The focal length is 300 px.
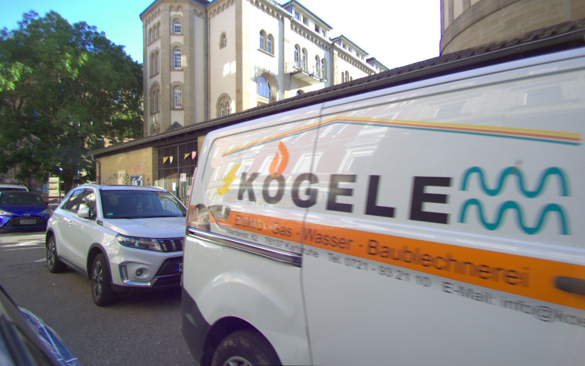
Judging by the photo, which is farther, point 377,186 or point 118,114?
point 118,114

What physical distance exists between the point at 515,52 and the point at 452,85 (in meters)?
0.20

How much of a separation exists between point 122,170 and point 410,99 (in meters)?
16.2

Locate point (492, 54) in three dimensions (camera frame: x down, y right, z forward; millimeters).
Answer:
(-425, 702, 1043)

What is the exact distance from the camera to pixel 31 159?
69.2 ft

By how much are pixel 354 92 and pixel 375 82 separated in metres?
0.17

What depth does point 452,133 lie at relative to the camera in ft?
3.80

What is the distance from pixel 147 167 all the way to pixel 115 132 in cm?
2142

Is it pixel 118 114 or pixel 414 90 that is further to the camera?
pixel 118 114

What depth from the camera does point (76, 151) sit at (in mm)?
20969

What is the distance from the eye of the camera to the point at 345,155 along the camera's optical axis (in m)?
1.43

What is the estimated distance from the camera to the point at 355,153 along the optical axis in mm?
1178

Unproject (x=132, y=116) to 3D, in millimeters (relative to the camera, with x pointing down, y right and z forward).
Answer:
(-6179, -15240, 29729)

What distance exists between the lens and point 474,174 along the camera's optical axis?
102 centimetres

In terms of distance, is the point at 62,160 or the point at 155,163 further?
the point at 62,160

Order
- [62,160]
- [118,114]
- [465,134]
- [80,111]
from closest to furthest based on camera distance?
[465,134]
[80,111]
[62,160]
[118,114]

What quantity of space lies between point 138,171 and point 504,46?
1485cm

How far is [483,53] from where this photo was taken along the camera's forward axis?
3.52 ft

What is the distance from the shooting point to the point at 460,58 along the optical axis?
1.10 m

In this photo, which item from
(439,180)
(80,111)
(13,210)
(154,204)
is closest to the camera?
(439,180)

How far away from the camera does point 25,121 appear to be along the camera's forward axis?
75.7 feet

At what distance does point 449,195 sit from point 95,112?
29.5 meters

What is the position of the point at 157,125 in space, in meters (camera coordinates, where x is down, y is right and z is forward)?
(-4.04, -9.61, 22.39)
